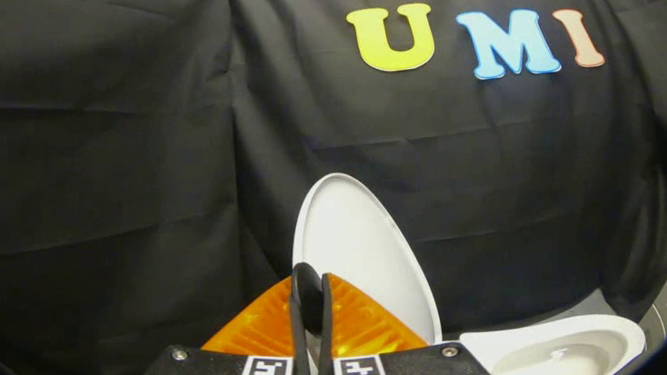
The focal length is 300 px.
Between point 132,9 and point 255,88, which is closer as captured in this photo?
point 132,9

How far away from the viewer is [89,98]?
52.4 cm

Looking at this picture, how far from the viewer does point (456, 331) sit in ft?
3.060

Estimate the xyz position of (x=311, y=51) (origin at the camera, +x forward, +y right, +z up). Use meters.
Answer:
(0.966, -0.077, 0.560)

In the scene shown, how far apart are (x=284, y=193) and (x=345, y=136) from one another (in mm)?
292

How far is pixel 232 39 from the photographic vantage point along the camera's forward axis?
3.324ft

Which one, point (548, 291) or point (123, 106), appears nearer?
point (123, 106)

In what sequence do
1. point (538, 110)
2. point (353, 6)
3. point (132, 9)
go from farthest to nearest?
1. point (353, 6)
2. point (538, 110)
3. point (132, 9)

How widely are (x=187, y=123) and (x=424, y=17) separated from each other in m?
0.936

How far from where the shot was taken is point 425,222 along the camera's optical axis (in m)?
0.915

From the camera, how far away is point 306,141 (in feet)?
3.172

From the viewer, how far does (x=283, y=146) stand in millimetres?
981

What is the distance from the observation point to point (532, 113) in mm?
827

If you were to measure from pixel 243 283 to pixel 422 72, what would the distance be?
0.996 meters

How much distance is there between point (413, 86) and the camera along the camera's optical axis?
91.0 cm

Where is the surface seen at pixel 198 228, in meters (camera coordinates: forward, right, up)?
(0.789, -0.383, -0.143)

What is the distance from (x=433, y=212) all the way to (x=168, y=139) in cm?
83.6

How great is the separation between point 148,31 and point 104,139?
0.440m

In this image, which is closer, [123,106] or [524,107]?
[123,106]

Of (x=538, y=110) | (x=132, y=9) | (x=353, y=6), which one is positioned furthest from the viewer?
(x=353, y=6)

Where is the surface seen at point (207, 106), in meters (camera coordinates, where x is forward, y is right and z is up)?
(0.886, -0.416, 0.298)

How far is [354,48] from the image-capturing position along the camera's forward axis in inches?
37.22

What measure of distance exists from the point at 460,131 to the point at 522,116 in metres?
0.245
